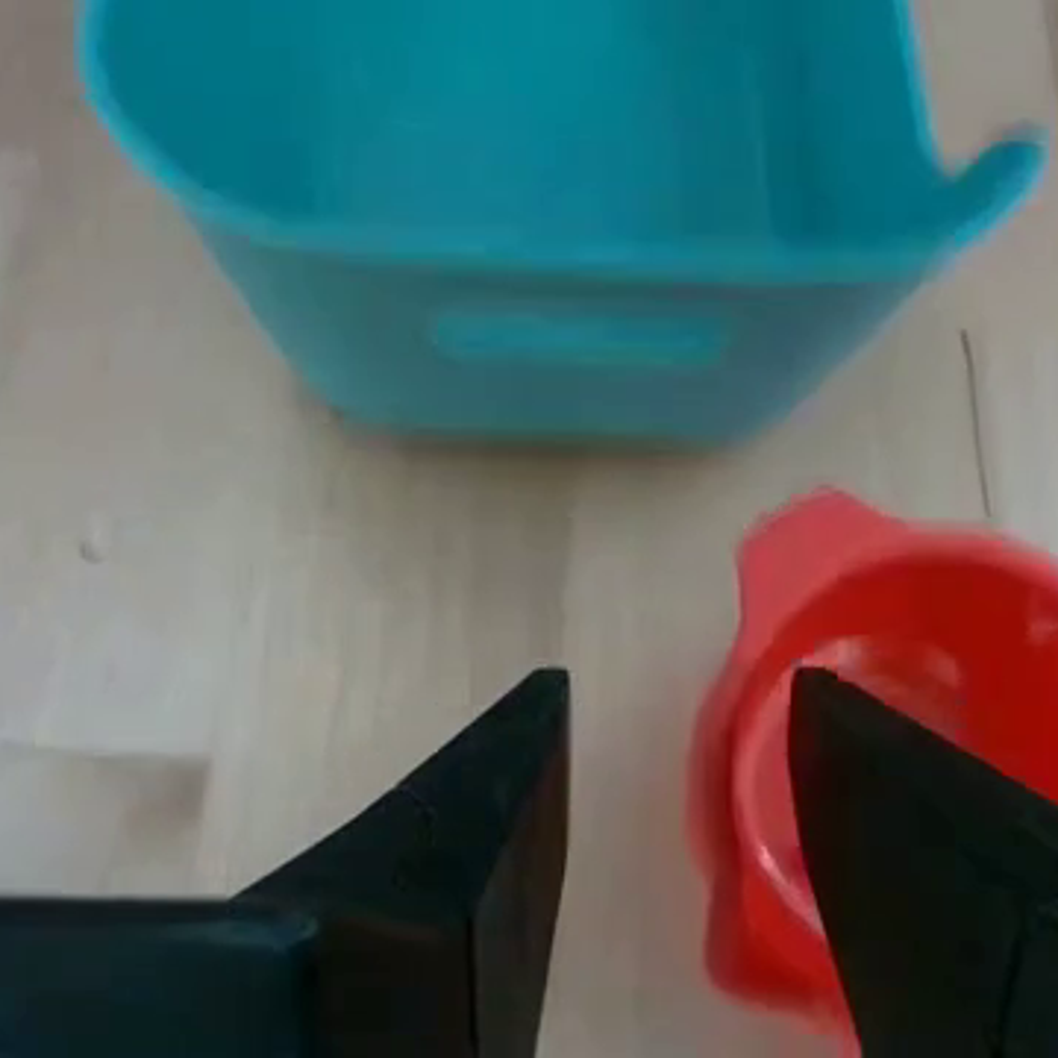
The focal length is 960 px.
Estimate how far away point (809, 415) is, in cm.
16.2
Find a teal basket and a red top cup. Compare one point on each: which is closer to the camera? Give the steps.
Teal basket: at (568, 216), depth ≈ 17.0 cm
Red top cup: at (936, 612), depth ≈ 13.2 cm
Compare the depths: 13.2 < 17.0
Closer: red top cup
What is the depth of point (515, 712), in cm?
9.2
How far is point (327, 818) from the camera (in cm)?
13.0
